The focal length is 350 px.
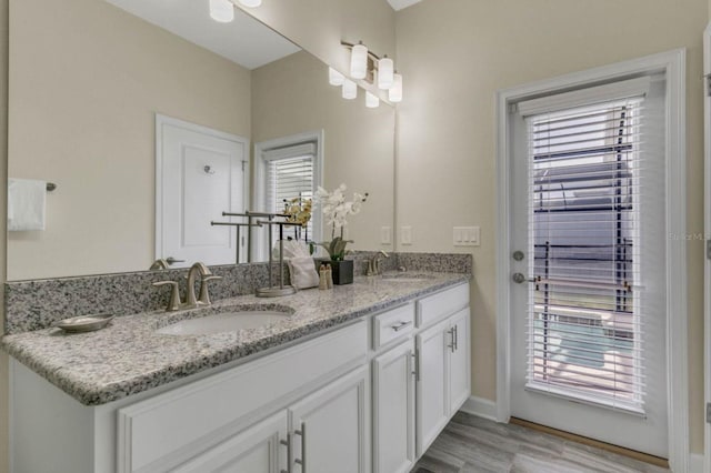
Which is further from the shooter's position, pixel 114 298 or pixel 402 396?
pixel 402 396

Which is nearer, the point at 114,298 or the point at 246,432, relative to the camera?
the point at 246,432

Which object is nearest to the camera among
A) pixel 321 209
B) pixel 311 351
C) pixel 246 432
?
pixel 246 432

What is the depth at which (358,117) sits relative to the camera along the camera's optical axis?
2.28 meters

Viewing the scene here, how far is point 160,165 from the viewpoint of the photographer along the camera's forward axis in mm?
1226

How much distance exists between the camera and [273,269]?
5.33ft

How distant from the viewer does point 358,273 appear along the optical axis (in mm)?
2238

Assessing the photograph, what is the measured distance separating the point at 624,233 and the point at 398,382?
145 centimetres

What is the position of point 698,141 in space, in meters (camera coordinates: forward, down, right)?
(1.65, -0.44, 1.60)

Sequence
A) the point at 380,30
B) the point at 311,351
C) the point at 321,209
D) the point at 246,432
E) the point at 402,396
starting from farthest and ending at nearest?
the point at 380,30 → the point at 321,209 → the point at 402,396 → the point at 311,351 → the point at 246,432

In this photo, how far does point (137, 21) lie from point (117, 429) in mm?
1197

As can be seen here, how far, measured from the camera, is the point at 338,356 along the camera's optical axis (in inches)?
45.1

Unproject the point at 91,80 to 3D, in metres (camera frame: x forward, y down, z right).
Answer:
(1.04, -0.46, -0.77)

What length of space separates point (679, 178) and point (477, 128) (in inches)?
40.8

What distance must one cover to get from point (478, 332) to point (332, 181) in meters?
1.32

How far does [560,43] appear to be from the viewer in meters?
2.00

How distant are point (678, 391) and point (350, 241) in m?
1.79

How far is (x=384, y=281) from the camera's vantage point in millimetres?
2035

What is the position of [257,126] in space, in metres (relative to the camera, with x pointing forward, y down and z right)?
(1.54, -0.48, -0.43)

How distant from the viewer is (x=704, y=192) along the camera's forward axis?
5.26 feet

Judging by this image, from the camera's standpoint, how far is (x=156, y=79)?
3.93 ft

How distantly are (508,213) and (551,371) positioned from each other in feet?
3.14

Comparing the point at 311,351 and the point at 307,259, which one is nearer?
the point at 311,351
